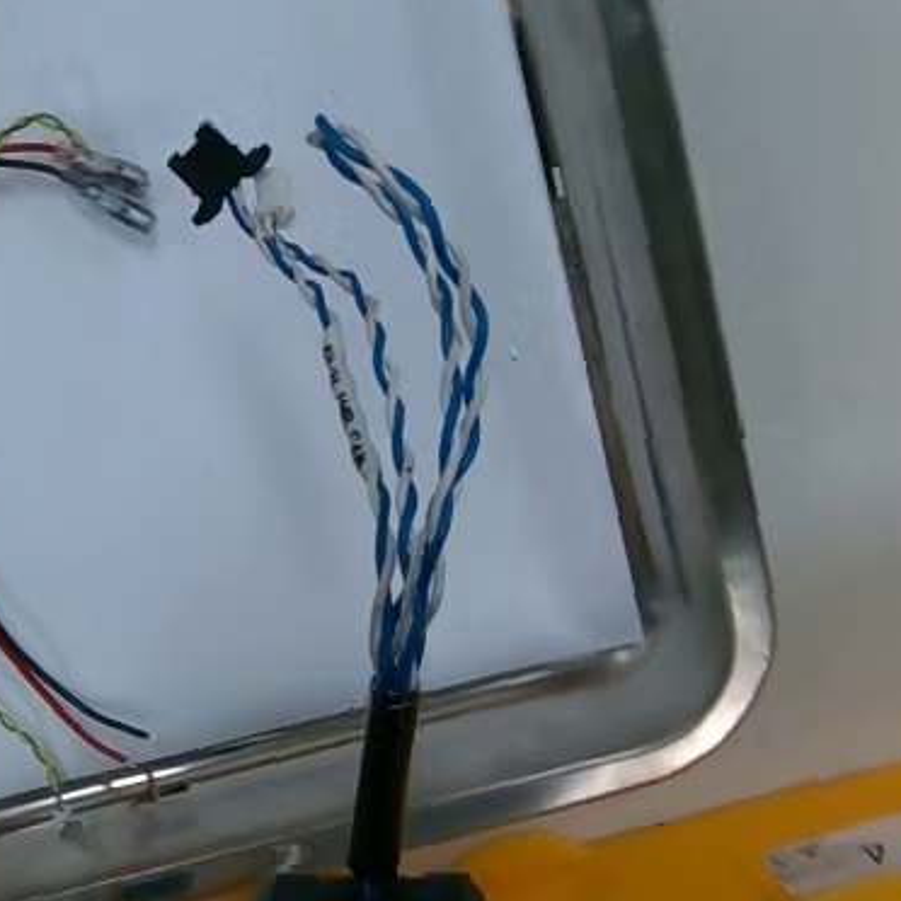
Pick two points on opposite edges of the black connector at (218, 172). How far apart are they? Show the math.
Real size ~ 1.4 cm
Endpoints: (191, 145), (234, 188)
Apparent size = sqrt((234 - 191)**2 + (188 - 145)**2) = 61 px
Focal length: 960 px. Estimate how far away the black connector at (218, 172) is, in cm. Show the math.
Distance from the camera = focal length * real size / apparent size = 960 * 1.4 / 61 = 22.0 cm
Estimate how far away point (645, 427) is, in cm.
24.3
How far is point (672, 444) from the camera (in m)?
0.23
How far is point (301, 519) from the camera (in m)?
0.25
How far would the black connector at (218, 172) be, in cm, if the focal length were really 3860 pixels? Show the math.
Distance from the camera = focal length * real size / apparent size = 3860 * 1.4 / 61 = 88.6 cm
